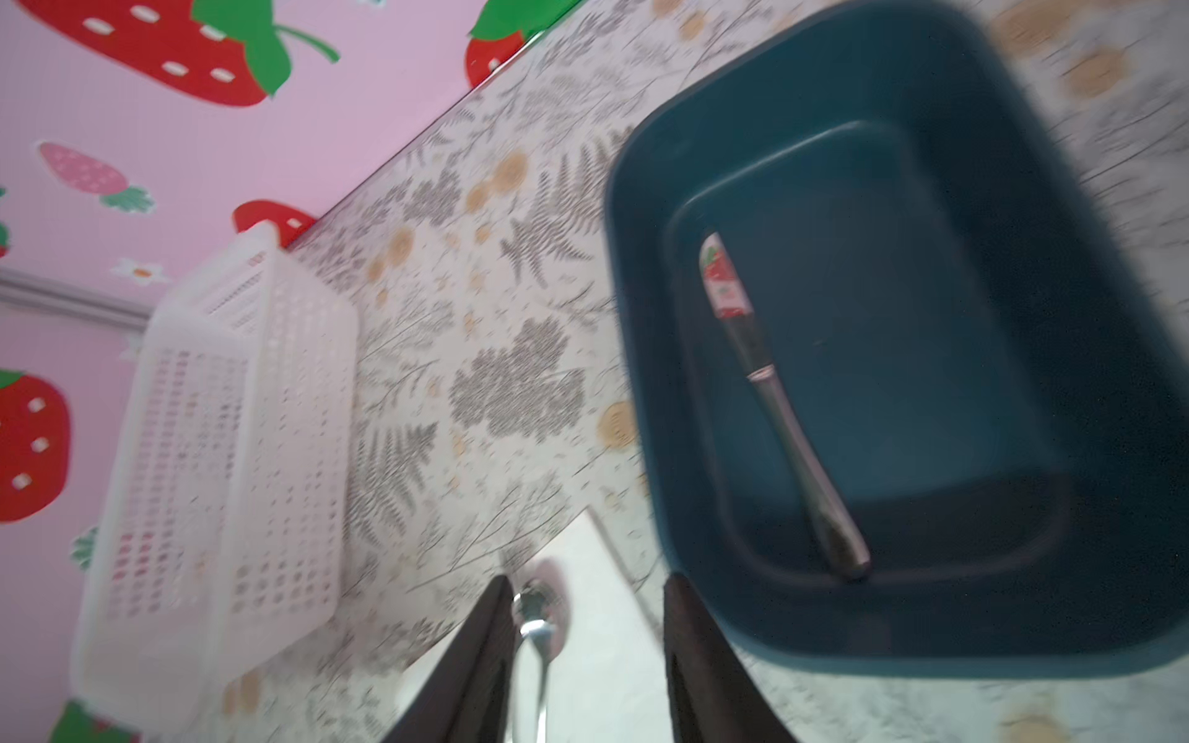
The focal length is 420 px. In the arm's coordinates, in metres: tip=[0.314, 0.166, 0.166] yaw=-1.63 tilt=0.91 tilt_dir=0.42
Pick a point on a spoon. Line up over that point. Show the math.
Spoon: at (539, 612)
Going straight down, the gripper lands at: (720, 546)
Offset right in the picture ≈ -0.123 m
Offset up in the picture ≈ -0.043 m
Picture right, in the arm's axes = (cos(yaw), sin(yaw)) = (cos(-1.63), sin(-1.63)) = (-0.059, -0.998)
Picture up, in the arm's axes = (-sin(yaw), cos(yaw)) = (0.998, -0.059)
Move = offset right × picture right + offset up × picture up = -0.123 × (-0.059, -0.998) + (-0.043) × (0.998, -0.059) = (-0.036, 0.125) m
Goal = tip + move = (0.314, 0.166) + (-0.036, 0.125) = (0.278, 0.291) m
Distance to move = √((-0.036)² + 0.125²) = 0.130 m
Lined up before moving (within 0.02 m)? 0.130 ≥ 0.02, so no
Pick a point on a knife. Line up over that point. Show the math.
Knife: at (840, 537)
Going straight down, the gripper lands at: (720, 546)
Offset right in the picture ≈ 0.052 m
Offset up in the picture ≈ 0.004 m
Picture right, in the arm's axes = (cos(yaw), sin(yaw)) = (cos(-1.63), sin(-1.63)) = (-0.059, -0.998)
Picture up, in the arm's axes = (-sin(yaw), cos(yaw)) = (0.998, -0.059)
Move = offset right × picture right + offset up × picture up = 0.052 × (-0.059, -0.998) + 0.004 × (0.998, -0.059) = (0.001, -0.052) m
Goal = tip + move = (0.314, 0.166) + (0.001, -0.052) = (0.315, 0.114) m
Distance to move = √(0.001² + (-0.052)²) = 0.052 m
Lined up before moving (within 0.02 m)? 0.052 ≥ 0.02, so no
